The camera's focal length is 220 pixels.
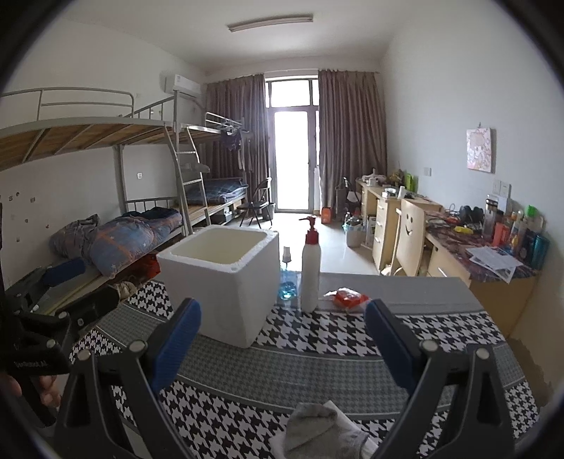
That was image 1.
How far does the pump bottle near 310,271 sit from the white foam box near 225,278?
17.5 cm
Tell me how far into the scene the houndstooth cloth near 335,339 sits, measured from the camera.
35.8 cm
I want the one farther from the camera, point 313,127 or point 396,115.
Point 313,127
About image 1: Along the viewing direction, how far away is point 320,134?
332.6 cm
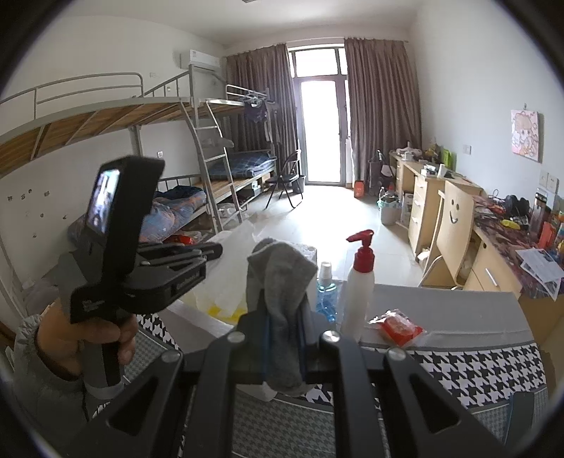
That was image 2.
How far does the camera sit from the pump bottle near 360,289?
26.0 cm
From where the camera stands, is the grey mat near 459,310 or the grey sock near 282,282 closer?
The grey sock
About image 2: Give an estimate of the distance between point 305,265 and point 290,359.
4.4 cm
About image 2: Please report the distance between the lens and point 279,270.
9.7 cm
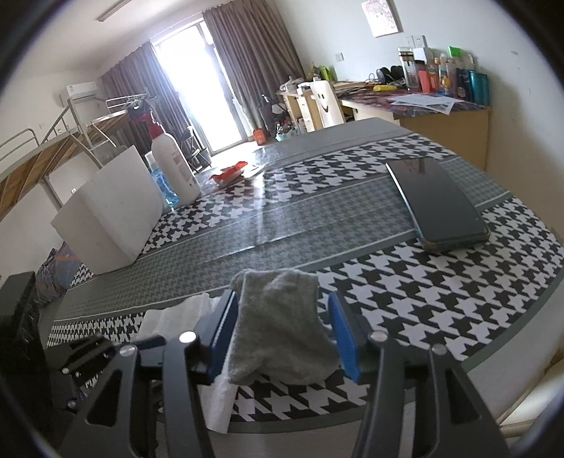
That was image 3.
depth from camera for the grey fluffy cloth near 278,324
11.9 cm
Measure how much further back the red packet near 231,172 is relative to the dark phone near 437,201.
19.7 cm
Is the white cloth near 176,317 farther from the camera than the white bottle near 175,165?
No
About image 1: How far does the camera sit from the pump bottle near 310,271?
40.2 cm
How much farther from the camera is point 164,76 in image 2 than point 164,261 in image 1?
165.0 cm
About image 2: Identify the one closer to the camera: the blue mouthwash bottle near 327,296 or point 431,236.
The blue mouthwash bottle near 327,296
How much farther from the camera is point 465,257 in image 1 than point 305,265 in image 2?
50.8 cm
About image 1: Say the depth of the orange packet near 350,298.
42.9 cm
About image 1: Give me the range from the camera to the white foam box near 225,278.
28.5 cm
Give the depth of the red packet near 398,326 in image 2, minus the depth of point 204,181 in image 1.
-348.0 cm
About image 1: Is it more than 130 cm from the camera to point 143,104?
Yes
